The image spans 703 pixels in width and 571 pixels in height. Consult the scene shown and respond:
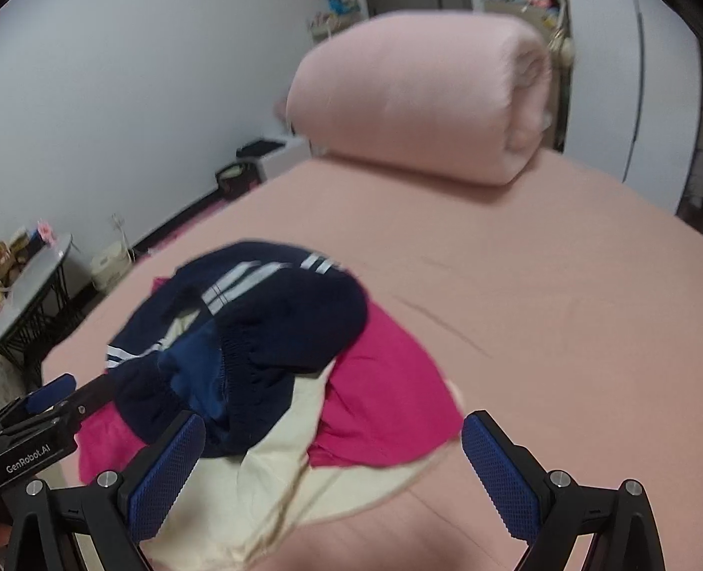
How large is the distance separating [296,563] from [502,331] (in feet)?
0.939

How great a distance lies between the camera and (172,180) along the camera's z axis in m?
1.387

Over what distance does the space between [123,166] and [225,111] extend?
2.131 ft

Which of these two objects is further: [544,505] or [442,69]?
[442,69]

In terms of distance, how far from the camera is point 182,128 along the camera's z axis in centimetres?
130.1

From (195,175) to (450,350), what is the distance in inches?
66.63

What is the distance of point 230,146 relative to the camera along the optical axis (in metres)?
1.586

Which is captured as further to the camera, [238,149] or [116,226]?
[238,149]

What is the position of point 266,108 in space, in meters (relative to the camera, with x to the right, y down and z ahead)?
(-0.510, -1.129, 1.647)

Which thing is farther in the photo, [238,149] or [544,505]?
[238,149]

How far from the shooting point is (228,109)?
4.788 feet

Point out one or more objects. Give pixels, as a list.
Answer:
- cream garment [286,485]
- rolled pink duvet [426,96]
- round side table [27,295]
- pink bed [561,295]
- magenta garment [381,390]

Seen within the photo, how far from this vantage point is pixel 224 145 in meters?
1.554

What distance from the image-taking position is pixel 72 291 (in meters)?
1.067

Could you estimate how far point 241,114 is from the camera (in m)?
1.542

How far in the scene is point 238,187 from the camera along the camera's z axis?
1517 mm

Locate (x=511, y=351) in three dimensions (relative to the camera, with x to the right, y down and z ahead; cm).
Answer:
(16.0, 6.1, 27.2)

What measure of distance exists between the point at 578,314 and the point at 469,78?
1.184ft
